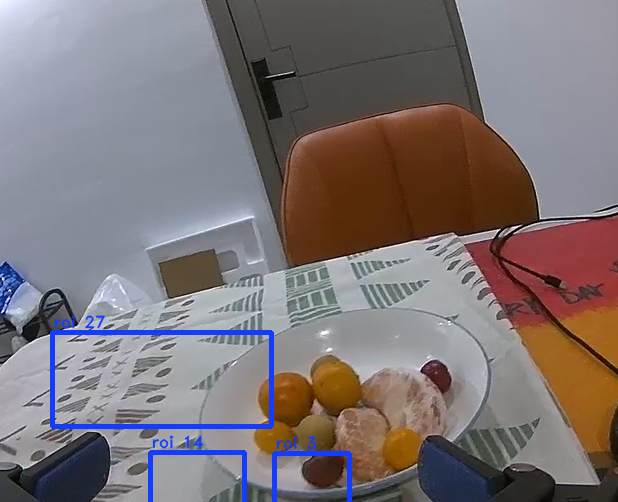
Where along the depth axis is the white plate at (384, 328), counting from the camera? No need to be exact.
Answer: 39 cm
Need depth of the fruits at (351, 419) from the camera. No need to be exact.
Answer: 30 cm
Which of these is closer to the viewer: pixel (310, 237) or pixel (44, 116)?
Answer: pixel (310, 237)
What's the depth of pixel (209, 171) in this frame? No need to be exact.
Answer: 181 cm
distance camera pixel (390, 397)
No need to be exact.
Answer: 32 cm
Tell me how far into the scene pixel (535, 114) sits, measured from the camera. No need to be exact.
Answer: 130 cm
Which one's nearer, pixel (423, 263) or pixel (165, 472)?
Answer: pixel (165, 472)
